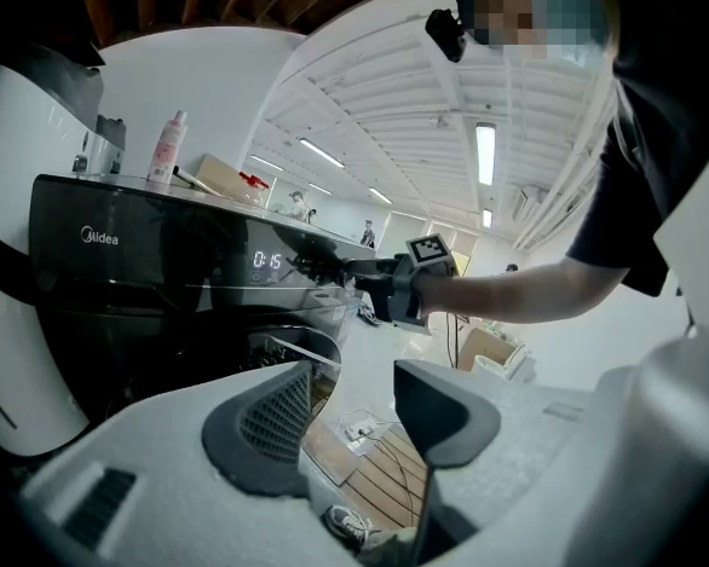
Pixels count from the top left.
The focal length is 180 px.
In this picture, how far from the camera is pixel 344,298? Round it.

Its depth is about 16 in.

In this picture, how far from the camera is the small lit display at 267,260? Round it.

Its depth is about 9 in.

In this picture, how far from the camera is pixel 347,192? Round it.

Its depth is about 237 in.

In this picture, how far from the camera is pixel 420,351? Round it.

Its depth is about 100 in.

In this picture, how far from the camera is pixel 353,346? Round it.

Its depth is about 81 in.

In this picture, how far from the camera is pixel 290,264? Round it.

Its depth is about 10 in.

